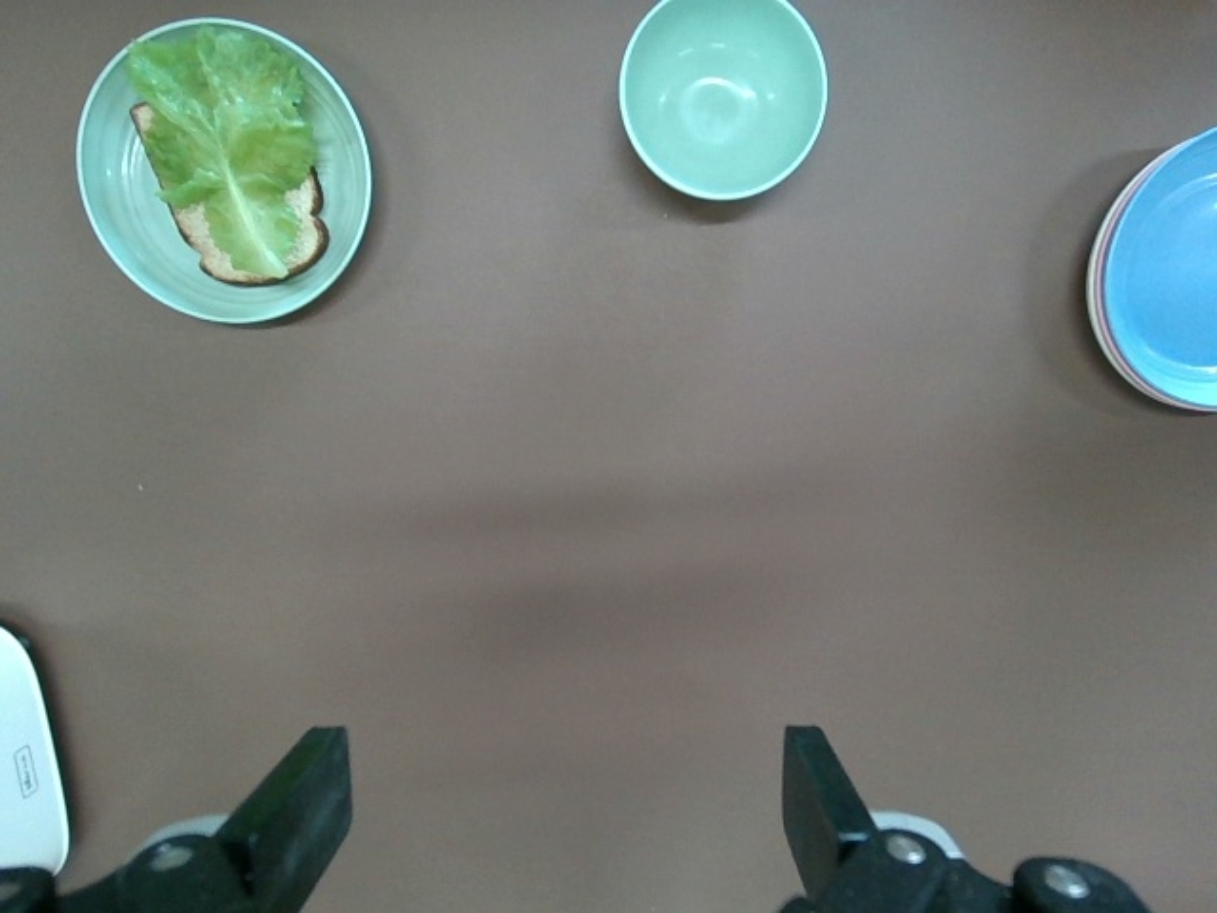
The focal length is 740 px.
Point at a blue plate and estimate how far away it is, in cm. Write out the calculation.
Position in the image: (1160, 280)
Opposite edges: (1160, 166), (1160, 388)
Size in the image = 388 − 166 = 222 px
Actual size ≈ 15.7 cm
Depth = focal length × actual size / size in the image = 740 × 15.7 / 222 = 52.3 cm
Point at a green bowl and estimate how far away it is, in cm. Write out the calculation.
Position in the image: (725, 77)
Opposite edges: (620, 99), (826, 99)
Size in the image = 826 − 620 = 206 px
Actual size ≈ 13.4 cm
Depth = focal length × actual size / size in the image = 740 × 13.4 / 206 = 48.1 cm
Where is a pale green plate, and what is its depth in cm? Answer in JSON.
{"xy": [134, 223], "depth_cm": 51.8}
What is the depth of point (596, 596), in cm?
58.0
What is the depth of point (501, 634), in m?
0.585
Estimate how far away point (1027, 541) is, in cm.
57.9
